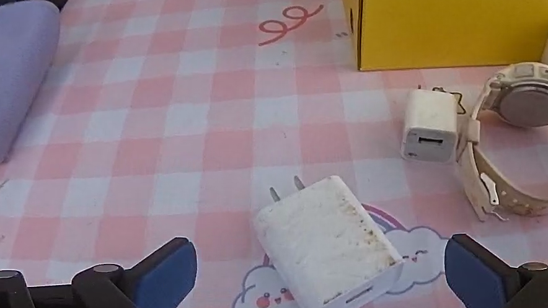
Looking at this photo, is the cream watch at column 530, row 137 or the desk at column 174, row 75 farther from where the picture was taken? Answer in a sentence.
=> Of the cream watch at column 530, row 137 and the desk at column 174, row 75, the camera is farther from the desk.
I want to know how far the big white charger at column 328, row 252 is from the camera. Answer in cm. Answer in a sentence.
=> Along the camera's viewing axis, the big white charger at column 328, row 252 is 17.6 centimetres out.
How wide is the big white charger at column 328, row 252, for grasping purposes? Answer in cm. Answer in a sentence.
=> Measured across, the big white charger at column 328, row 252 comes to 4.4 centimetres.
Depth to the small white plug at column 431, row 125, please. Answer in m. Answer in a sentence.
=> Looking through the camera, the small white plug at column 431, row 125 is about 0.222 metres away.
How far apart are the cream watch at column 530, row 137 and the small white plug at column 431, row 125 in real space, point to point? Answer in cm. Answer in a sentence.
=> The distance from the cream watch at column 530, row 137 to the small white plug at column 431, row 125 is 7.2 centimetres.
